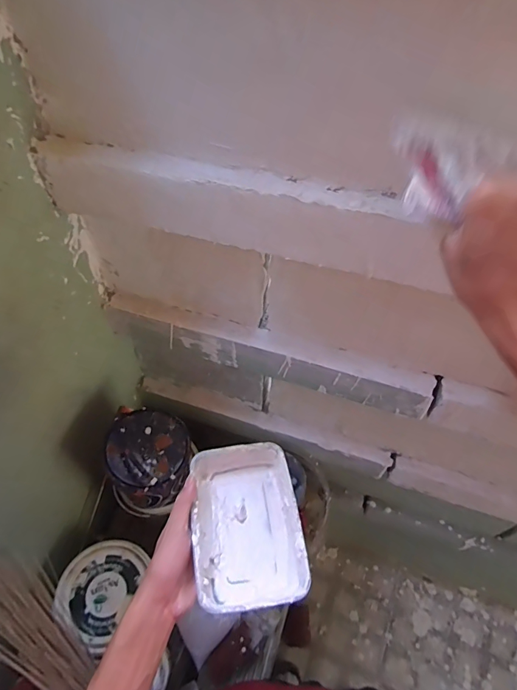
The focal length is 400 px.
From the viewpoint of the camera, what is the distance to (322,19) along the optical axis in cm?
34.6

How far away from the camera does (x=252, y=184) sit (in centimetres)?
44.7

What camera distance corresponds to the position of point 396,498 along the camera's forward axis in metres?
1.020

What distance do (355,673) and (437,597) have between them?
14.40 inches

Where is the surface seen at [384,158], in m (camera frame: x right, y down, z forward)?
(0.130, -0.192, 0.416)

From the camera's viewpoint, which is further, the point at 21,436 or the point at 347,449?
the point at 347,449

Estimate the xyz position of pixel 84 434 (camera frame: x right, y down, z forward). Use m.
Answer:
(-0.345, 0.178, 0.802)

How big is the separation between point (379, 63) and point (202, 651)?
1.011 meters

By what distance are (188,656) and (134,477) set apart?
0.448 meters

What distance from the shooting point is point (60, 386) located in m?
0.685

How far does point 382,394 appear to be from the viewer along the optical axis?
645 mm

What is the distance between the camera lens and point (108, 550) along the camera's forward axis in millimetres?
774

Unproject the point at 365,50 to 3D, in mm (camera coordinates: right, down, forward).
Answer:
(94, -259, 355)

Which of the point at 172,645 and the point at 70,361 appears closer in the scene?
the point at 70,361

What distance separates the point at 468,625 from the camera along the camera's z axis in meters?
1.313

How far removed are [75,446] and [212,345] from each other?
0.347 metres

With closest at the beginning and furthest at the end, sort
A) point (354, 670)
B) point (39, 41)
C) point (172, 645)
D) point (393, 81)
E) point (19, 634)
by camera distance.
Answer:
point (393, 81) < point (39, 41) < point (19, 634) < point (172, 645) < point (354, 670)

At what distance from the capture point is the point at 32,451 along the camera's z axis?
0.665 metres

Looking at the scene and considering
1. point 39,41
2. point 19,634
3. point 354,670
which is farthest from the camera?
point 354,670

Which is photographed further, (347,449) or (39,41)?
(347,449)

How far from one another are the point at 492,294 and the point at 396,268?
0.577 ft

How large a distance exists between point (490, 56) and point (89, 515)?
0.956 meters

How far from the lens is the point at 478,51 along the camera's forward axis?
12.71 inches
